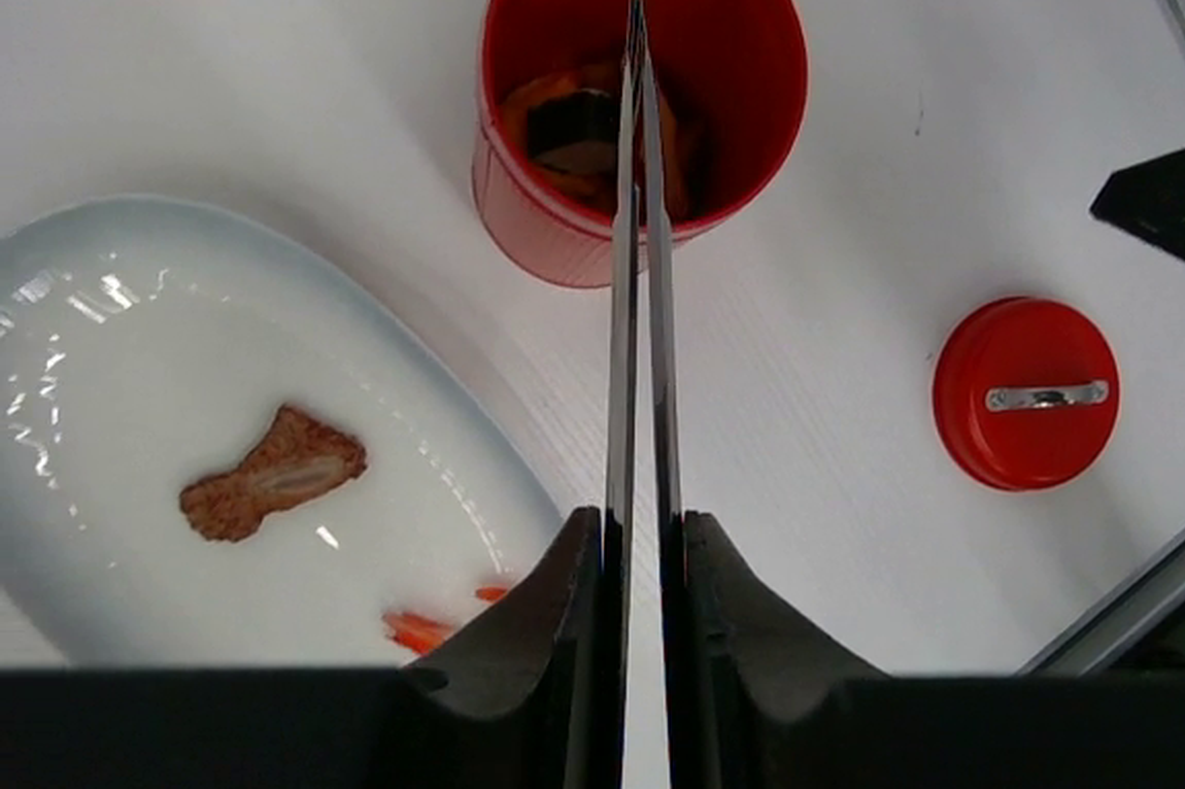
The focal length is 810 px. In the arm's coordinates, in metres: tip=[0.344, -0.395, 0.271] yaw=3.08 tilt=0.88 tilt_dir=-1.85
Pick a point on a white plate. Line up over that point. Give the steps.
White plate: at (161, 324)
Where the gripper would land: (528, 455)
Offset right in the image ≈ -0.160 m
Offset up in the image ≈ 0.057 m
Image right, in the arm's axes = (cos(yaw), sin(yaw)) = (cos(3.08), sin(3.08)) = (-0.998, 0.062)
Image up, in the arm's axes = (-sin(yaw), cos(yaw)) = (-0.062, -0.998)
Move = offset right · image right + offset up · image up = -0.160 · (-0.998, 0.062) + 0.057 · (-0.062, -0.998) = (0.156, -0.067) m
New position = tip + move = (0.344, -0.395) + (0.156, -0.067) = (0.500, -0.462) m
Distance to move = √(0.156² + (-0.067)²) = 0.170 m
Lined up before the move (within 0.02 m)? 0.170 ≥ 0.02, so no
